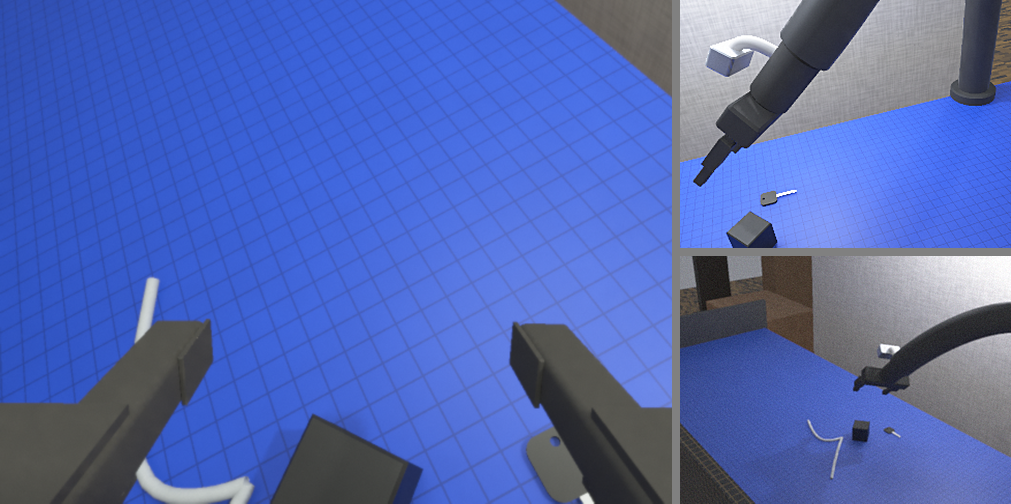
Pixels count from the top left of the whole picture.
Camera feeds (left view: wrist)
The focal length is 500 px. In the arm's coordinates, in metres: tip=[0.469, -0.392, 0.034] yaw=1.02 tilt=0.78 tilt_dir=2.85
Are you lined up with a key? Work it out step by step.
Key: pixel (556, 468)
Spot straight below the gripper: (426, 417)
Gap right in the picture ~ 0.051 m
Gap up in the picture ~ -0.022 m
Picture right, in the arm's axes = (cos(yaw), sin(yaw)) = (cos(1.02), sin(1.02)) = (0.523, 0.852)
Picture up, in the arm's axes = (-sin(yaw), cos(yaw)) = (-0.852, 0.523)
Move = gap right * picture right + gap up * picture up = 0.051 * (0.523, 0.852) + (-0.022) * (-0.852, 0.523) = (0.045, 0.032) m
Target = tip + move = (0.469, -0.392) + (0.045, 0.032) = (0.514, -0.360) m
Distance to move = sqrt(0.045**2 + 0.032**2) = 0.055 m
Lined up (within 0.02 m)? 0.055 >= 0.02, so no
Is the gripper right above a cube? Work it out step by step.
Cube: pixel (344, 469)
Spot straight below the gripper: (426, 417)
Gap right in the picture ~ -0.025 m
Gap up in the picture ~ -0.024 m
Picture right, in the arm's axes = (cos(yaw), sin(yaw)) = (cos(1.02), sin(1.02)) = (0.523, 0.852)
Picture up, in the arm's axes = (-sin(yaw), cos(yaw)) = (-0.852, 0.523)
Move = gap right * picture right + gap up * picture up = -0.025 * (0.523, 0.852) + (-0.024) * (-0.852, 0.523) = (0.007, -0.034) m
Target = tip + move = (0.469, -0.392) + (0.007, -0.034) = (0.476, -0.426) m
Distance to move = sqrt(0.007**2 + (-0.034)**2) = 0.035 m
Lined up (within 0.02 m)? 0.035 >= 0.02, so no
